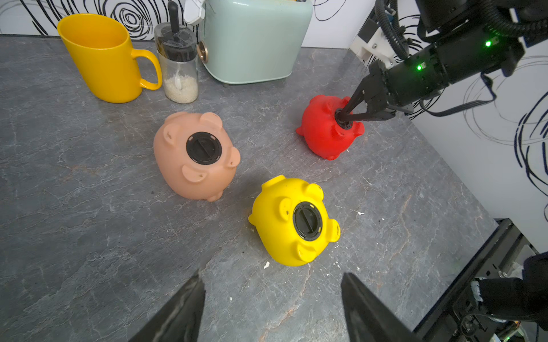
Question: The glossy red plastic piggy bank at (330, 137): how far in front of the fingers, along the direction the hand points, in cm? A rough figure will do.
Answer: 29 centimeters ahead.

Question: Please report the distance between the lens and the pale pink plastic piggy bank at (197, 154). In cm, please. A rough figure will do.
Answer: Estimated at 24 centimeters.

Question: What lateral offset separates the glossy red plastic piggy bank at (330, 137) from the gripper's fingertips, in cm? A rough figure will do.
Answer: Close to 11 centimeters right.

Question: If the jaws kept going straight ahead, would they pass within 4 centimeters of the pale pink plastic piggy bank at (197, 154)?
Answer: No

